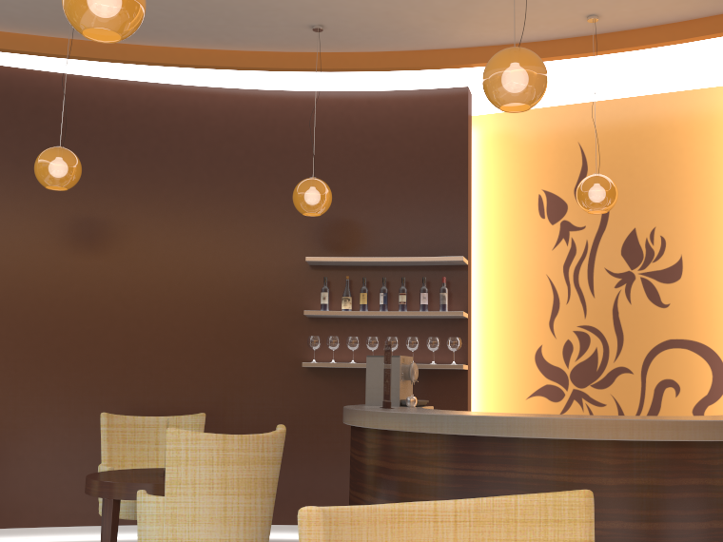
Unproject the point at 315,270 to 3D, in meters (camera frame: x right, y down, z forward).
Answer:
(-0.39, -0.01, 7.24)

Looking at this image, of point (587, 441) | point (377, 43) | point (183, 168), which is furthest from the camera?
point (183, 168)

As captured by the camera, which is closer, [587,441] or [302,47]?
[587,441]

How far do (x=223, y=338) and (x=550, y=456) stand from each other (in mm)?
3695

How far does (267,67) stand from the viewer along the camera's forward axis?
708 cm

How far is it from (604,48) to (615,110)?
102 centimetres

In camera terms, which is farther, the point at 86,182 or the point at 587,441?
the point at 86,182

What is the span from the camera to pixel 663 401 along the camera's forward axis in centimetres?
694

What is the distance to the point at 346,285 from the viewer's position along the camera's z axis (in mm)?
7068

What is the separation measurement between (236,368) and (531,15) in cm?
369

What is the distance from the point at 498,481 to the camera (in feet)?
13.7

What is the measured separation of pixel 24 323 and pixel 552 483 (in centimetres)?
460

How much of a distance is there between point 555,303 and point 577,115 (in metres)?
1.72

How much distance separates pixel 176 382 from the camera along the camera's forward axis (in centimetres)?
706

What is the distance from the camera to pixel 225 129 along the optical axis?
7378 millimetres

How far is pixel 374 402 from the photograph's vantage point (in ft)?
18.9

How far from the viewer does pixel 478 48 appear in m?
6.86

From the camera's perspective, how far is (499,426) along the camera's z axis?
164 inches

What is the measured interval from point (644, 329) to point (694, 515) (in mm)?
3211

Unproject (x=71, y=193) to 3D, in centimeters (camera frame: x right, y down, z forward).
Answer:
(-241, -65, 708)

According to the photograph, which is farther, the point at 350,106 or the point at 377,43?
the point at 350,106

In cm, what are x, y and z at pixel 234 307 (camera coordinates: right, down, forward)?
(-107, 31, 719)

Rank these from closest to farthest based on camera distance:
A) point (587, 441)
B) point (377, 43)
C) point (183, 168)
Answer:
point (587, 441) → point (377, 43) → point (183, 168)
